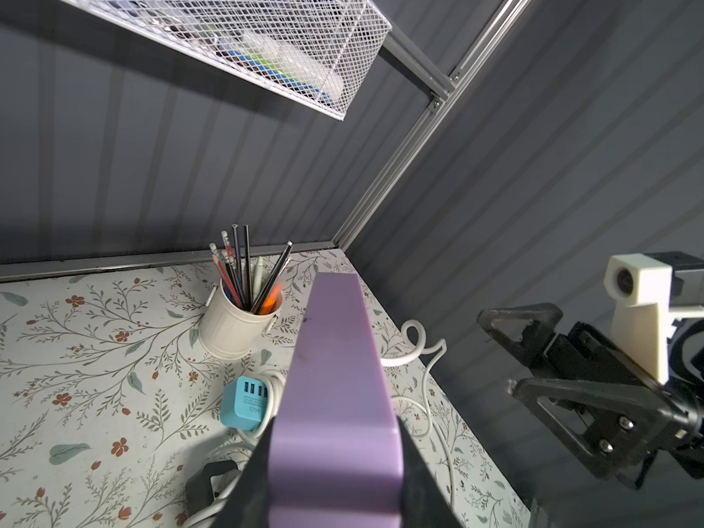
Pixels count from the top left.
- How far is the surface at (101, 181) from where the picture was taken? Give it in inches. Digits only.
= 14.6
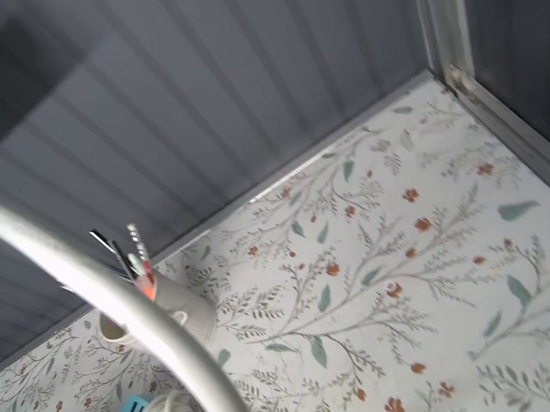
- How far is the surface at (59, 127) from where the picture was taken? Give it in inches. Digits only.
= 17.5
